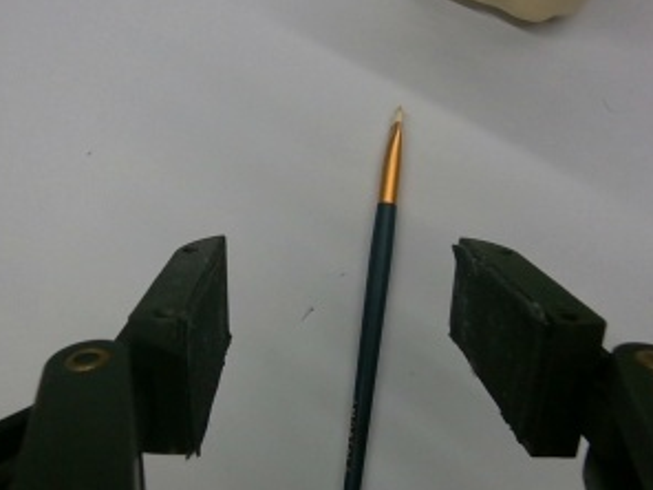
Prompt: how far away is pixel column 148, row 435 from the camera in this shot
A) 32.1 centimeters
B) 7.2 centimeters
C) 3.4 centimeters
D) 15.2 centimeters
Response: B) 7.2 centimeters

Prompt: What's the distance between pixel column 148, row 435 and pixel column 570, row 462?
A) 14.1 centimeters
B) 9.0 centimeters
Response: A) 14.1 centimeters

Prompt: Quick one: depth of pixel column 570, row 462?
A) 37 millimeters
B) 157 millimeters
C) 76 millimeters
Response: B) 157 millimeters

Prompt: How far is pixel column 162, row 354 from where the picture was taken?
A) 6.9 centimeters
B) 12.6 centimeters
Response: A) 6.9 centimeters

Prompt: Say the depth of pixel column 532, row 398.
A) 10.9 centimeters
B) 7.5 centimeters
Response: B) 7.5 centimeters

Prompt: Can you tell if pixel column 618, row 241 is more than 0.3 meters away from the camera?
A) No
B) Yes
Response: A) No

